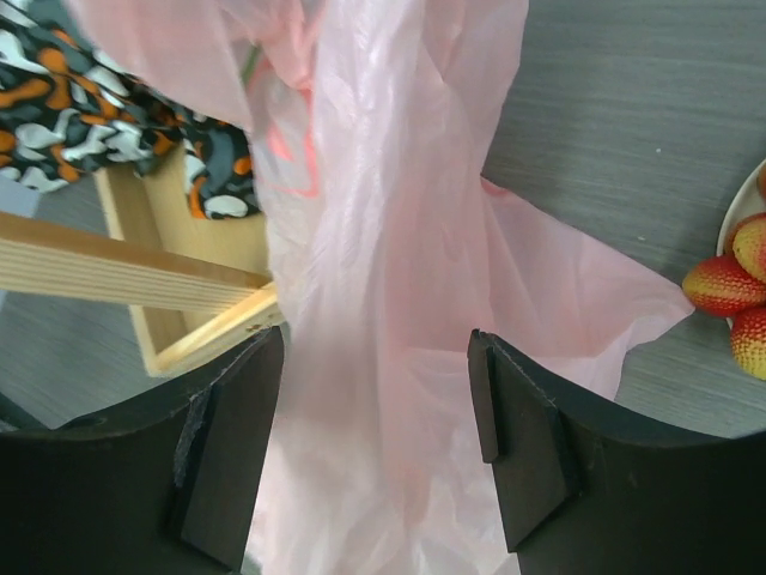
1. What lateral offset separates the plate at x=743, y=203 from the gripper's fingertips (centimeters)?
Looks like 22.8 cm to the right.
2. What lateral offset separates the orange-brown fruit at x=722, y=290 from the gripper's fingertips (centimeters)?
Looks like 18.9 cm to the right.
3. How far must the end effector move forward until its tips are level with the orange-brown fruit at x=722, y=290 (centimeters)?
That'd be 8.2 cm.
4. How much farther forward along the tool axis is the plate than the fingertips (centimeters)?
Around 14.7 cm to go.
